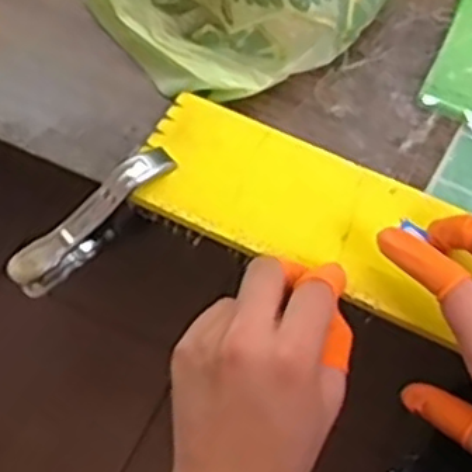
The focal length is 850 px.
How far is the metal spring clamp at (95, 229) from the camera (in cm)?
52.6
